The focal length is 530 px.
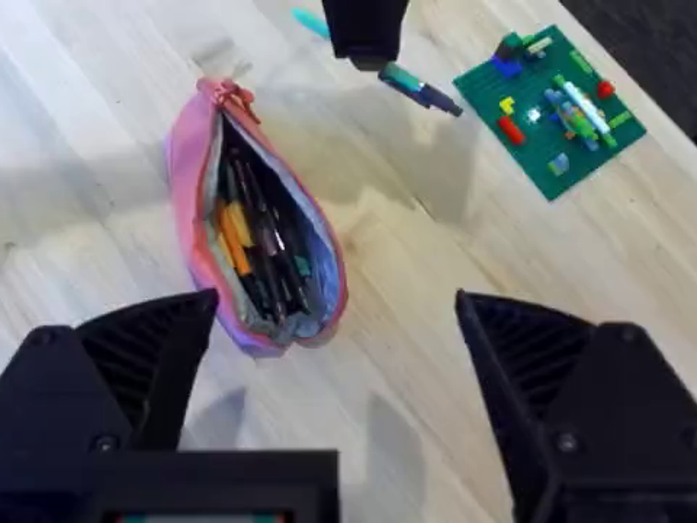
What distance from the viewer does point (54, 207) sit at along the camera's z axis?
43.1 cm

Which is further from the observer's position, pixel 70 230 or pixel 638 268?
pixel 638 268

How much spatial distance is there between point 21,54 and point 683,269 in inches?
26.16

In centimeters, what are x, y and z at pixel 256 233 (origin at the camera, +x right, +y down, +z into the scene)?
(-7.5, -2.3, 42.5)

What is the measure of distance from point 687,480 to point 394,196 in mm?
412

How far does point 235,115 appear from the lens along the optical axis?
386mm

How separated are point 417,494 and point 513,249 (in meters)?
0.24

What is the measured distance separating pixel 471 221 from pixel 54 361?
429 millimetres

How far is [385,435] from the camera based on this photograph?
434mm

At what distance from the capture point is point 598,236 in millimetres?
536

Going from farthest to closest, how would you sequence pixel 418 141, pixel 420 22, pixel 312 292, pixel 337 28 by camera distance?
pixel 420 22, pixel 418 141, pixel 312 292, pixel 337 28

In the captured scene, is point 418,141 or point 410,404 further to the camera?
point 418,141

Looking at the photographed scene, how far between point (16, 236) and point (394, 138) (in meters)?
0.34

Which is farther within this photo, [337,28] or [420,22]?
[420,22]

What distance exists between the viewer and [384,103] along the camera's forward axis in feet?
1.74

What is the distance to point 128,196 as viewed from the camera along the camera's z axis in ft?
1.47

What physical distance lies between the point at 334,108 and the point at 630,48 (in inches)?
69.61

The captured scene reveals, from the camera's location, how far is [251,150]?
0.42m

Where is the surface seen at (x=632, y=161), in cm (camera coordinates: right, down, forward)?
(30.2, -10.6, 57.4)

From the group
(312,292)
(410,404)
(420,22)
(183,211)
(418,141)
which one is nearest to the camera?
(183,211)

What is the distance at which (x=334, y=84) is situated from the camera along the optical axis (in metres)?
0.52

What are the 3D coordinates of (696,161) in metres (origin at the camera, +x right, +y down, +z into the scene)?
(0.381, -0.109, 0.593)

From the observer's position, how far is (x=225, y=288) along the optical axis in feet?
1.19
